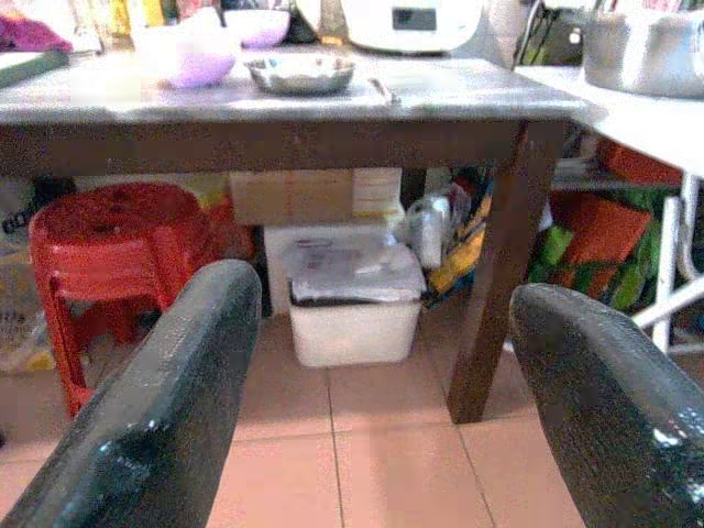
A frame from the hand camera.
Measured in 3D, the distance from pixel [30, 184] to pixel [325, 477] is 93.8 centimeters.
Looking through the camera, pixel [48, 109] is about 52.9 centimeters away.
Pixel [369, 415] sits 105.6 centimeters from the camera.
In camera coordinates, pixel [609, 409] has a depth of 6.7 centimeters.
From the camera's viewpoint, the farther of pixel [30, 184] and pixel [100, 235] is pixel [30, 184].
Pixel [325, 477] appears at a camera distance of 92.4 centimeters.
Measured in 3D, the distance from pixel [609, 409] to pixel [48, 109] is 64.7 centimeters.
